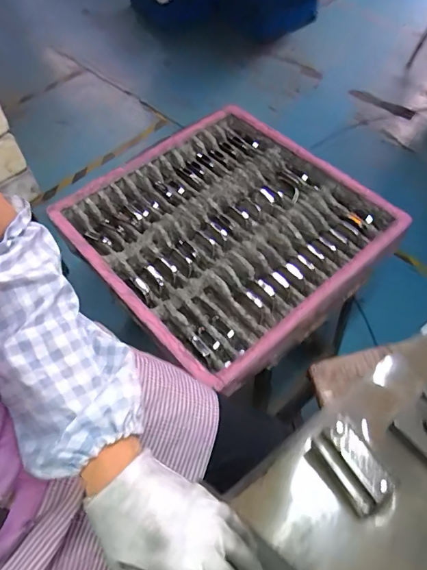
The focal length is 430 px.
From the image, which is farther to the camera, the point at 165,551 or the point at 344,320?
the point at 344,320

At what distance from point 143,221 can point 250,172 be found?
0.279 metres

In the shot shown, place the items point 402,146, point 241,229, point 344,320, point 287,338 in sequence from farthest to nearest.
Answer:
point 402,146 → point 344,320 → point 241,229 → point 287,338

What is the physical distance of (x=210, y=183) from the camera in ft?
3.299

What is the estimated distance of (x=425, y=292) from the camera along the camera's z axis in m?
1.561

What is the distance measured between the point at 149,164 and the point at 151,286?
326 mm

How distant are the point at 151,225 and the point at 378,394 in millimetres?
574

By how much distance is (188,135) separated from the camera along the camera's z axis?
105.5cm

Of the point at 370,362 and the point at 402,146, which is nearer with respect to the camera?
the point at 370,362

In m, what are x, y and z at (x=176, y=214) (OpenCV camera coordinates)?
(-0.081, -0.157, 0.947)

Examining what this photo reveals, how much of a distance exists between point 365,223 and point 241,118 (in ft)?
1.430

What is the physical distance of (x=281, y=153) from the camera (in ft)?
3.413

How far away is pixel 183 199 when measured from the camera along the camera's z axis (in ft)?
3.186

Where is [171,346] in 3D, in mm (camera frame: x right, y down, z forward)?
(-72, 104, 726)

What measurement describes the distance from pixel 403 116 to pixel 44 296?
7.307 feet

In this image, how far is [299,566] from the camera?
35.6cm

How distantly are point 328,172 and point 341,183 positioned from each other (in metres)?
0.040

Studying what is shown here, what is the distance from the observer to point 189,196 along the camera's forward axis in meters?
0.969

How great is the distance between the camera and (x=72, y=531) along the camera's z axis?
1.612 ft

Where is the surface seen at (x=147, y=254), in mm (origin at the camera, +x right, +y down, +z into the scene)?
(-139, -64, 899)

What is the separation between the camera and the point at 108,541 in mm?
316

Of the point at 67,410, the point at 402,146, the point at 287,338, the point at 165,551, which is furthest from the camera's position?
the point at 402,146

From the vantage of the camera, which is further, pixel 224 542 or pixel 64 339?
pixel 64 339
